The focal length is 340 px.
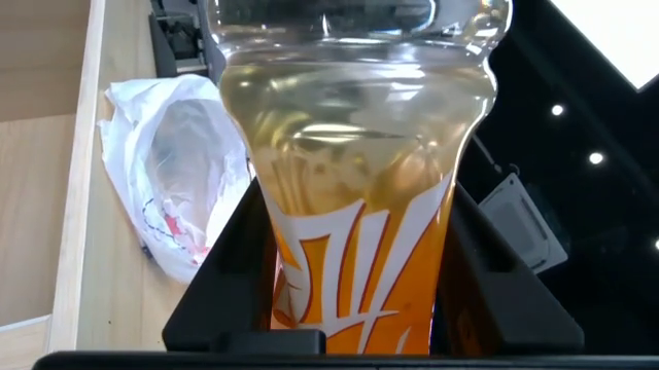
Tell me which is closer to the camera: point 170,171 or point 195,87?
point 195,87

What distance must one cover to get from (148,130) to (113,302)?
0.746 ft

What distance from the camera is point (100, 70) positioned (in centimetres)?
42.7

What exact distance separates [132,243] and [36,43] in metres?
0.687

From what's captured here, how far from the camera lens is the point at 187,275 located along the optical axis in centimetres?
49.1

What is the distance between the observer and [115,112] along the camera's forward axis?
395 millimetres

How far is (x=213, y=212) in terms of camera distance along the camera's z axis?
2.099 feet

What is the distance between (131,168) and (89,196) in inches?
3.34

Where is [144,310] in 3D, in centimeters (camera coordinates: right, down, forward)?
(-21.8, 15.2, 40.4)

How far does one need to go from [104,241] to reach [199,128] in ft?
1.011

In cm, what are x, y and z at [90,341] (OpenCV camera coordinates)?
(-19.9, 13.3, 28.4)

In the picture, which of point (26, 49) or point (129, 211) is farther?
point (26, 49)

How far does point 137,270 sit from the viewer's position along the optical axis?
412mm

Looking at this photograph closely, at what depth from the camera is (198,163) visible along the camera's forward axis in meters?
0.640

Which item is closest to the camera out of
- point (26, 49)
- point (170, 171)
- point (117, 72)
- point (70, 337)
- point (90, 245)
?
point (70, 337)

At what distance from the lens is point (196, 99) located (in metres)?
0.530

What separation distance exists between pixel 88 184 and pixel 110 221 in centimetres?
5.2

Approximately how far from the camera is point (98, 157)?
0.368 meters

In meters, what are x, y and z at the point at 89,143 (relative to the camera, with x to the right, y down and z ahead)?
(-0.253, -0.044, 0.358)

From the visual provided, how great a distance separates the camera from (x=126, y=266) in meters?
0.381

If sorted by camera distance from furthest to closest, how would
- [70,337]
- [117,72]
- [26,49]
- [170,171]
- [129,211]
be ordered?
[26,49] > [170,171] > [117,72] > [129,211] > [70,337]

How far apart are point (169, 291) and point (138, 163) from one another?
0.662 ft

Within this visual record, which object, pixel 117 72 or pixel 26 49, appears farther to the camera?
pixel 26 49
